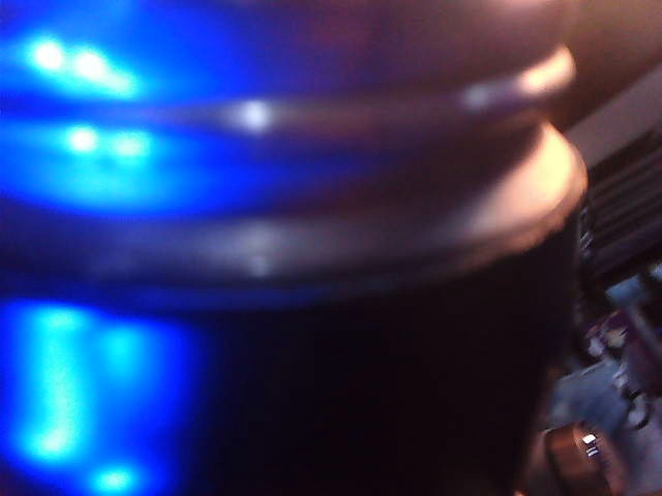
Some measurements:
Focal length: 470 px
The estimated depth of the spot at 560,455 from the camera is 15.3 in.
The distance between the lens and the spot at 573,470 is 14.9 in.
